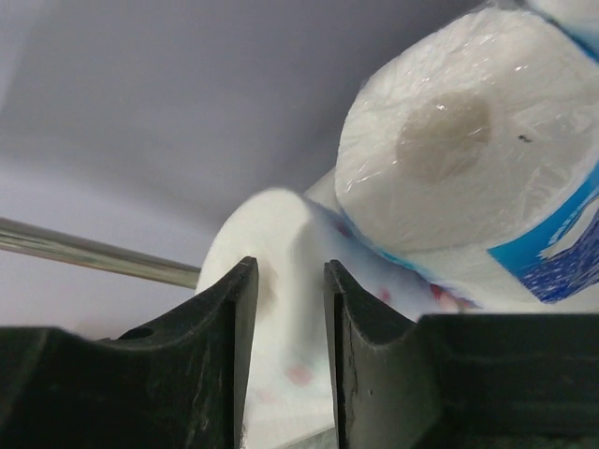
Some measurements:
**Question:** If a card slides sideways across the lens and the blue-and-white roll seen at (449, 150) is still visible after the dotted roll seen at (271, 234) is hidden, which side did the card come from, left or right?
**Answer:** left

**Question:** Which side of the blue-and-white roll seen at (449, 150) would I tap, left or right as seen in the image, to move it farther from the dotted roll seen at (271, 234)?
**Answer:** left

